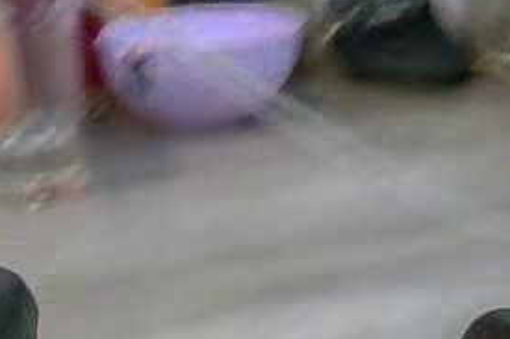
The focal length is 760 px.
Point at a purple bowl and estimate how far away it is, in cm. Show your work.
Location: (173, 62)
Edge pixels: (102, 67), (293, 67)
Size in pixels = 293 - 102 = 191 px
True size ≈ 13.3 cm
Distance = focal length · true size / size in pixels = 760 · 13.3 / 191 = 52.9 cm
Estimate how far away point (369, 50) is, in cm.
59.3
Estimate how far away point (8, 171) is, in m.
0.440
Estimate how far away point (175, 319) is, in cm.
31.4
